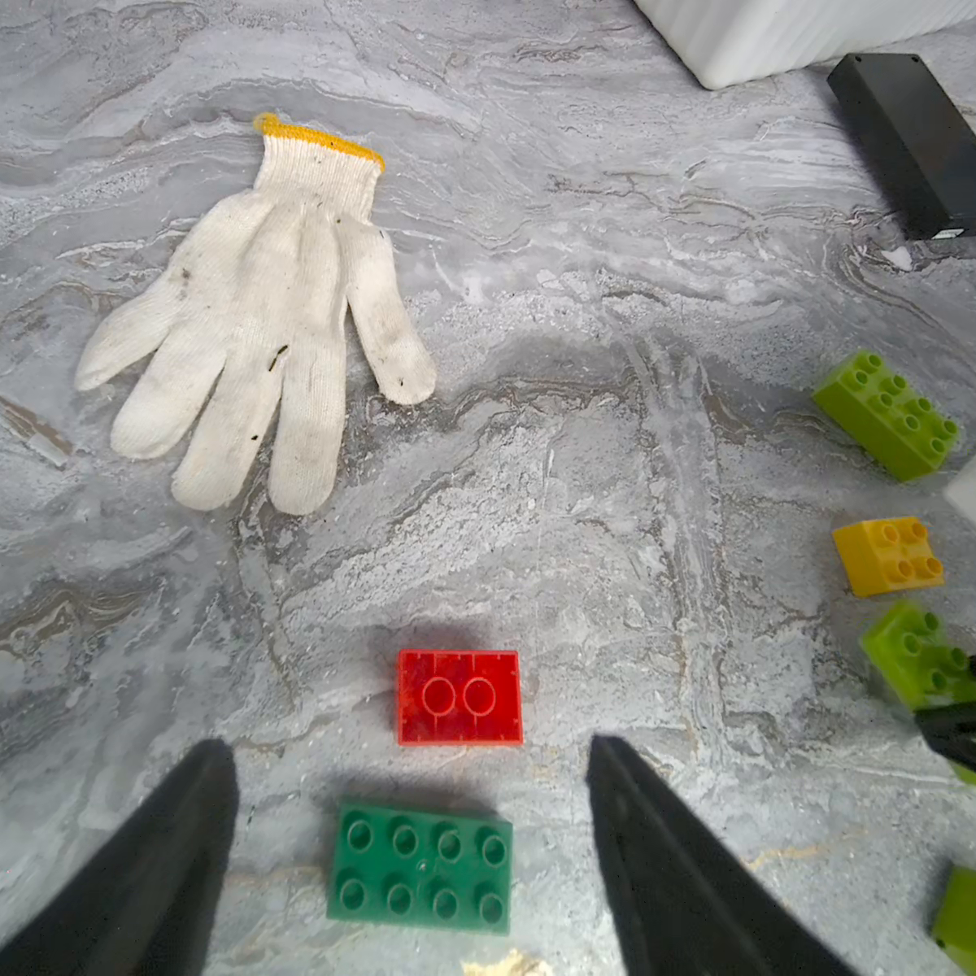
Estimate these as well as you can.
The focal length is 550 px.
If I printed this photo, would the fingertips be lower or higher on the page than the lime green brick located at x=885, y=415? lower
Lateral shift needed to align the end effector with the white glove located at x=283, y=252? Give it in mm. left by 69 millimetres
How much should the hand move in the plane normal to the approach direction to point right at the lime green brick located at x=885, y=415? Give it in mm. right by 247 millimetres, down by 20 millimetres
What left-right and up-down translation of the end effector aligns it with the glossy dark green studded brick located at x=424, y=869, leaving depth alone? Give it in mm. right by 3 millimetres, down by 118 millimetres
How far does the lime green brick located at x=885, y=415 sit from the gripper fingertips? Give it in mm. 320 millimetres
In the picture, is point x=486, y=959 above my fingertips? no
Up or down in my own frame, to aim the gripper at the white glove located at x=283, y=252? up
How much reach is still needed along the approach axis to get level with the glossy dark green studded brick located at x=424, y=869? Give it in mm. 49 millimetres
